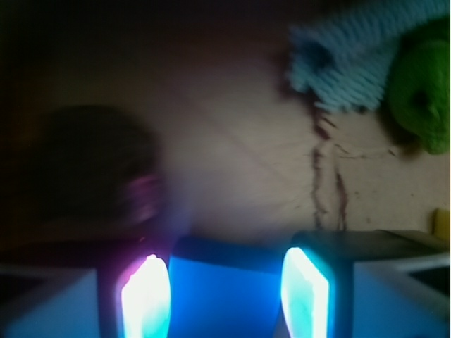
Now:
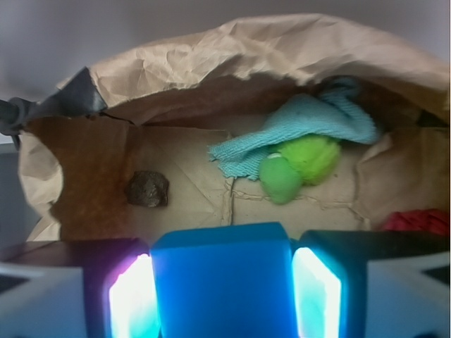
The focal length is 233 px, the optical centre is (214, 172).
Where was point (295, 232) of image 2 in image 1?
[445, 205]
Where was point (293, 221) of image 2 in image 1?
[440, 186]
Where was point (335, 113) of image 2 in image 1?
out of view
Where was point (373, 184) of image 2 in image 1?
out of view
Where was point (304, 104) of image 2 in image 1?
out of view
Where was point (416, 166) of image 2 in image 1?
out of view
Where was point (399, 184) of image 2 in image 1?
out of view
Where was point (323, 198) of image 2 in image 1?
out of view
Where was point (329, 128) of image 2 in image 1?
out of view
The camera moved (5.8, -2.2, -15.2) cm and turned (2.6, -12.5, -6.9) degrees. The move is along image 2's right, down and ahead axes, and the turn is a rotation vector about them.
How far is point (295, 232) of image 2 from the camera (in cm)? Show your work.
Same point in image 1: (445, 205)
Lens distortion: too large to triangulate
Estimated depth ~ 23.1 cm
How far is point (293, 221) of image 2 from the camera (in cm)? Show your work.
Same point in image 1: (440, 186)
Lens distortion: too large to triangulate
Estimated depth ~ 23.3 cm
